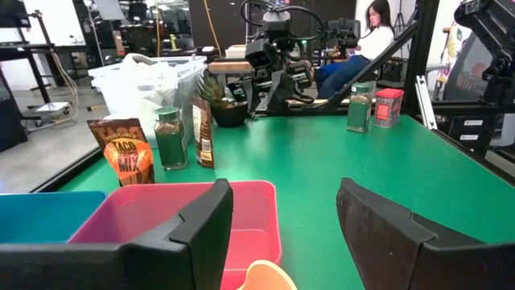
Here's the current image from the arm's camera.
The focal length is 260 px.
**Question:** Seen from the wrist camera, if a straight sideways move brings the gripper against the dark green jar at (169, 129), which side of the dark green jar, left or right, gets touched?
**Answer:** right

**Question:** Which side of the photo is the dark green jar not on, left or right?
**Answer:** right

